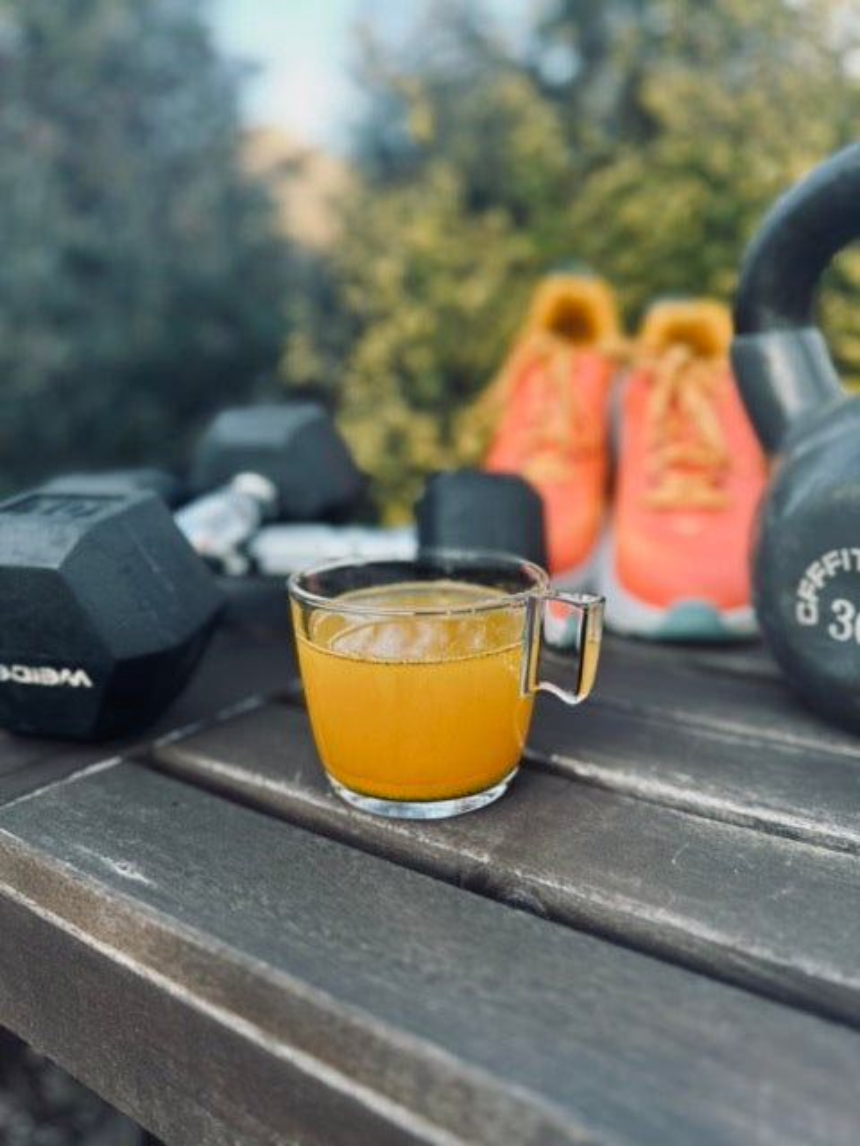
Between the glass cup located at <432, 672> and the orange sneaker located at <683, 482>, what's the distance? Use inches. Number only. 11.7
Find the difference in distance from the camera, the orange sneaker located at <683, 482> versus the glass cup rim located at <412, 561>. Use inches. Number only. 7.2
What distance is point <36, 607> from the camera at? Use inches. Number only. 22.9
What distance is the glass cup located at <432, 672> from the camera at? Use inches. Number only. 21.2
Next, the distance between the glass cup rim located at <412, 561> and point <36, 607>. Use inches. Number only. 5.5
